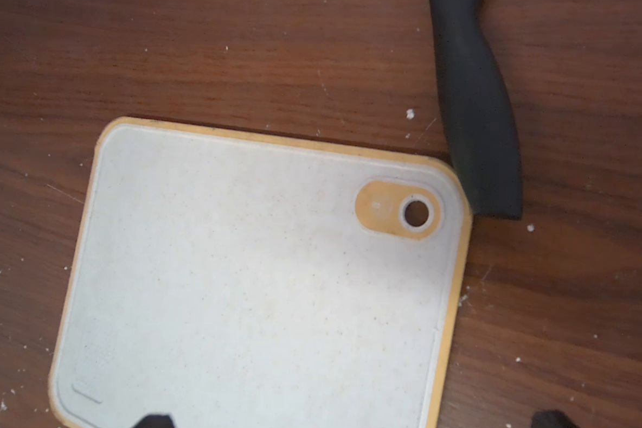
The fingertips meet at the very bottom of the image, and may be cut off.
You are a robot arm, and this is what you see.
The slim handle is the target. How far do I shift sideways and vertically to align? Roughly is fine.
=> Right: 6 cm, then up: 6 cm
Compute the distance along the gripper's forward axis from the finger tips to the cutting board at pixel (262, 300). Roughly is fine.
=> 10 cm
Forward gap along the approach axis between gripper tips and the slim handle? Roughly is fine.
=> 11 cm
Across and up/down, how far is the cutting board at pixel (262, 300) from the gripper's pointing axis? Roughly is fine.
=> Left: 4 cm, then down: 4 cm
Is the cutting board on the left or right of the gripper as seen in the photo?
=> Left
